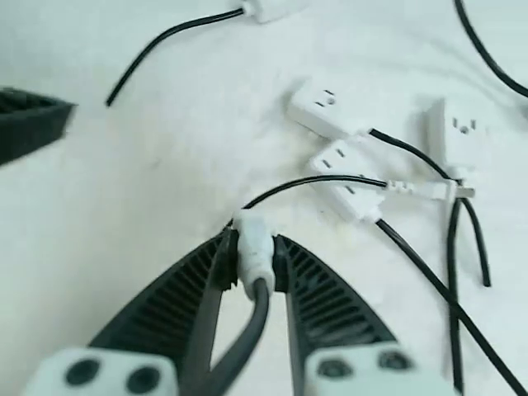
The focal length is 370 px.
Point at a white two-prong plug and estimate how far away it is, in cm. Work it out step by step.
Location: (252, 241)
Edges: (238, 255), (274, 252)
Apparent span = √((274 − 238)² + (255 − 252)²) = 36 px
Actual span ≈ 1.3 cm
Depth = focal length × actual span ÷ apparent span = 370 × 1.3 ÷ 36 = 13.4 cm
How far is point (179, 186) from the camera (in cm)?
24.8
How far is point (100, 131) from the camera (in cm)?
25.9
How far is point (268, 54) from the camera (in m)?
0.29
